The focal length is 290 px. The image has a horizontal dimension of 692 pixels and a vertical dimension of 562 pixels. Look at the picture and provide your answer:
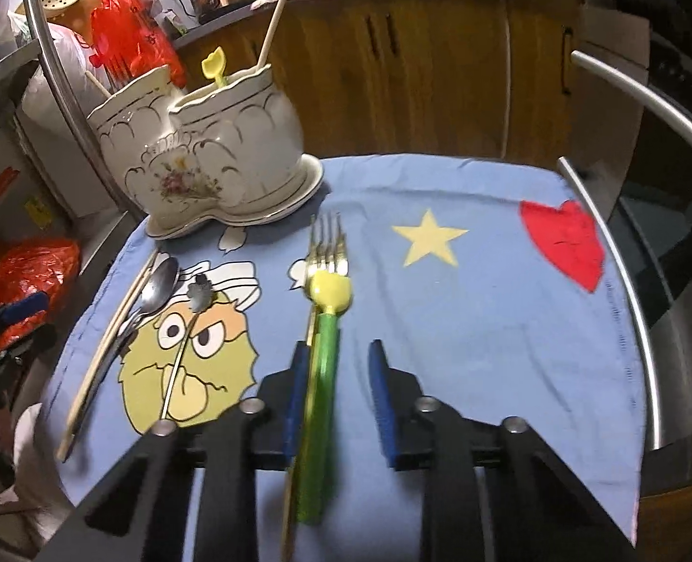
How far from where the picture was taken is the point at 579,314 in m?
0.129

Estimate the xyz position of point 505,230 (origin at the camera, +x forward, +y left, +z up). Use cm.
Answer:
(17.9, -11.0, 3.4)

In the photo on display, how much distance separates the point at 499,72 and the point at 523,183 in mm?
834

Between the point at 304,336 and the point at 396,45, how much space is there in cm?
95.6

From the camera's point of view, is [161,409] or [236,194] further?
[236,194]

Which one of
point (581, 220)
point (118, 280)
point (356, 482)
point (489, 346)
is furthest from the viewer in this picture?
point (118, 280)

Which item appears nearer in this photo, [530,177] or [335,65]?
[530,177]

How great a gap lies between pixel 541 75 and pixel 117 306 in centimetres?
87.4

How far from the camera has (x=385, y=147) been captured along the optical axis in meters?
1.029

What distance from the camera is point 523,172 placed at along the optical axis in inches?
8.45

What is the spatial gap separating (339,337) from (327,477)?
0.244ft

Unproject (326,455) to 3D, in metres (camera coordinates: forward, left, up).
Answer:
(0.118, 0.008, -0.080)

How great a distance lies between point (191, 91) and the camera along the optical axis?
2.926ft

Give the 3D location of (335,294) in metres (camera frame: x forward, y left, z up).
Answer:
(0.165, 0.006, -0.008)

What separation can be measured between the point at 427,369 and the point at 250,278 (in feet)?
0.434

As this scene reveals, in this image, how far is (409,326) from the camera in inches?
5.98

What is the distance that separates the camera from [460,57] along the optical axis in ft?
2.217

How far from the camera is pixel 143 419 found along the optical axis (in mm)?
140

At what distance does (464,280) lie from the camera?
0.163 metres

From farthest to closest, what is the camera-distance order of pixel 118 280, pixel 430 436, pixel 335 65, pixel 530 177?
pixel 335 65, pixel 118 280, pixel 530 177, pixel 430 436

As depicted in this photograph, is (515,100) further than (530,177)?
Yes

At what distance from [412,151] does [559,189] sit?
92.4 centimetres

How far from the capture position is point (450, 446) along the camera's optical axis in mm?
61
